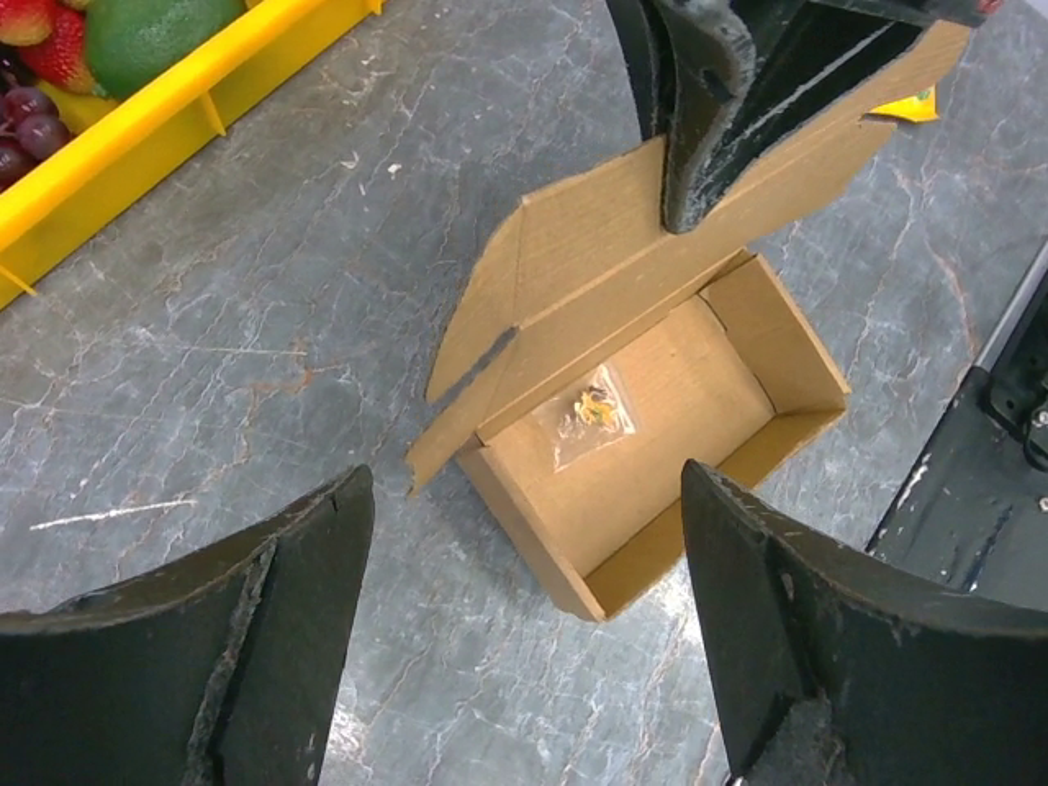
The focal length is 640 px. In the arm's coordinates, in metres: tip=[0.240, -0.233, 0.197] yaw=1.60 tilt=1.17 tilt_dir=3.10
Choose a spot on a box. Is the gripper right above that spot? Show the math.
Box: pixel (580, 285)
Where the gripper would land: (467, 540)
Gap right in the picture: about 0.021 m
Gap up in the picture: about 0.062 m
Picture right, in the arm's axes = (cos(yaw), sin(yaw)) = (cos(1.60), sin(1.60)) = (-0.029, 1.000)
Picture up, in the arm's axes = (-sin(yaw), cos(yaw)) = (-1.000, -0.029)
Move = gap right * picture right + gap up * picture up = 0.021 * (-0.029, 1.000) + 0.062 * (-1.000, -0.029) = (-0.063, 0.019) m
New position = tip + move = (0.240, -0.233) + (-0.063, 0.019) = (0.177, -0.214) m
Distance to move = sqrt((-0.063)^2 + 0.019^2) = 0.066 m
Lined up (within 0.02 m)? 0.066 >= 0.02, so no
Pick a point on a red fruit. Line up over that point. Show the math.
Red fruit: pixel (56, 61)
Where the gripper would land: (467, 540)
Gap right in the picture: about -0.211 m
Gap up in the picture: about 0.226 m
Picture right, in the arm's axes = (cos(yaw), sin(yaw)) = (cos(1.60), sin(1.60)) = (-0.029, 1.000)
Picture up, in the arm's axes = (-sin(yaw), cos(yaw)) = (-1.000, -0.029)
Move = gap right * picture right + gap up * picture up = -0.211 * (-0.029, 1.000) + 0.226 * (-1.000, -0.029) = (-0.220, -0.218) m
New position = tip + move = (0.240, -0.233) + (-0.220, -0.218) = (0.020, -0.451) m
Distance to move = sqrt((-0.220)^2 + (-0.218)^2) = 0.310 m
Lined up already (within 0.02 m)? 0.310 >= 0.02, so no
